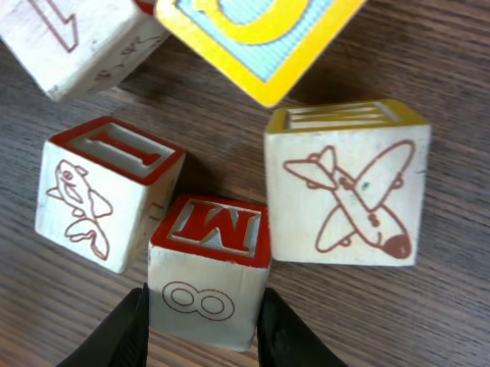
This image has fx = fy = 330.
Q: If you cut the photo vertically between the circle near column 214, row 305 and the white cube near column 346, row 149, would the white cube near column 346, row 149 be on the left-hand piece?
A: No
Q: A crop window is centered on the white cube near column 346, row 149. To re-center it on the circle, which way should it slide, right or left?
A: Left
